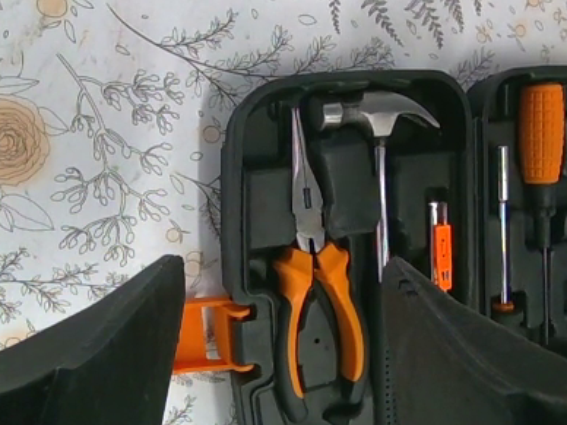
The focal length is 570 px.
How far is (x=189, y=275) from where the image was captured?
29.4cm

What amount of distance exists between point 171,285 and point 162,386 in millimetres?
23

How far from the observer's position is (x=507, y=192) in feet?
1.150

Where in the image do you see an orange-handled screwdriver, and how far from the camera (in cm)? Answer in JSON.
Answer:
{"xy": [542, 136], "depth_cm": 34.5}

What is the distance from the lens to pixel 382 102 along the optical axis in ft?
0.981

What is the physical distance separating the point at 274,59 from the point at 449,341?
234 millimetres

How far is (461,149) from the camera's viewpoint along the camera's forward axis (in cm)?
32.0

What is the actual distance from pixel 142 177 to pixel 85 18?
0.078 meters

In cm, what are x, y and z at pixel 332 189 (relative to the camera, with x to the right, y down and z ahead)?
(2.5, -1.2, 29.3)

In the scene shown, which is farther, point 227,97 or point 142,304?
point 227,97

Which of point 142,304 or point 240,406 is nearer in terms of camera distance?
point 142,304

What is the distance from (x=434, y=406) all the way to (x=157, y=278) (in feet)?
0.208

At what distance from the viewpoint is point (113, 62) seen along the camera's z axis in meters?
0.266

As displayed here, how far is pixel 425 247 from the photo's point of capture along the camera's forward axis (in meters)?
0.324

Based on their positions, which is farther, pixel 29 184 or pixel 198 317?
pixel 198 317

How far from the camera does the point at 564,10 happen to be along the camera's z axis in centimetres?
37.9

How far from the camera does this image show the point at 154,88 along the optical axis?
275mm

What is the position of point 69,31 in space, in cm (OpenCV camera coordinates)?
(-9.7, -8.2, 25.6)
